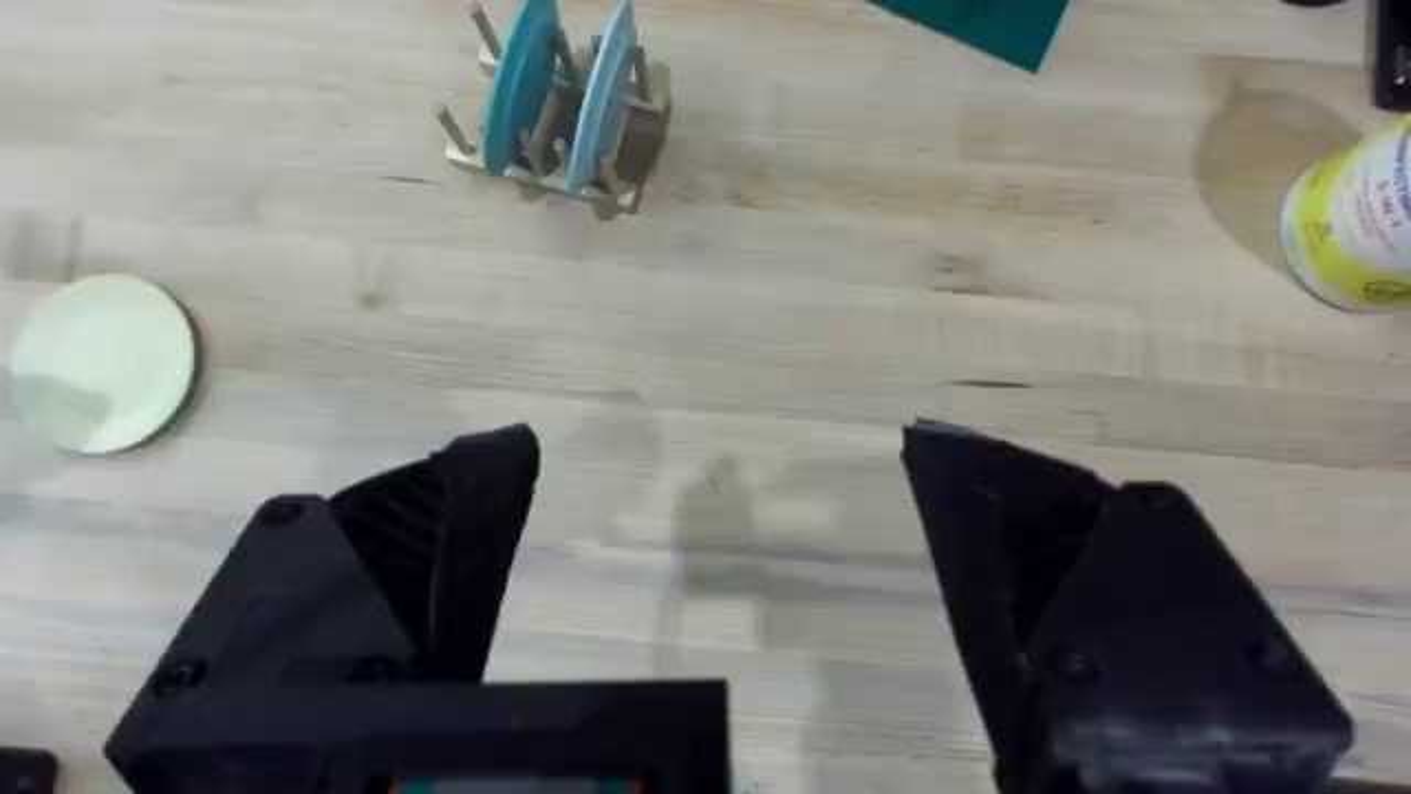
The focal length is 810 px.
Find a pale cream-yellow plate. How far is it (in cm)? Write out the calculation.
Pixel: (100, 362)
Edge pixels: (105, 274), (105, 453)
Size in pixels = 453 - 274 = 179 px
True size ≈ 11.7 cm
Distance = focal length × true size / size in pixels = 810 × 11.7 / 179 = 52.9 cm
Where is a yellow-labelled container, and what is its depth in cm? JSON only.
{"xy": [1348, 210], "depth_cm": 46.2}
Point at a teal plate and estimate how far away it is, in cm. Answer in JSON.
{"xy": [523, 82], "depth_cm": 44.5}
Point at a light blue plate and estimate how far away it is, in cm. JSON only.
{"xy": [596, 100], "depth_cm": 42.3}
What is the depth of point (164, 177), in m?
0.537
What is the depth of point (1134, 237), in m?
0.526
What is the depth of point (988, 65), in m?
0.542
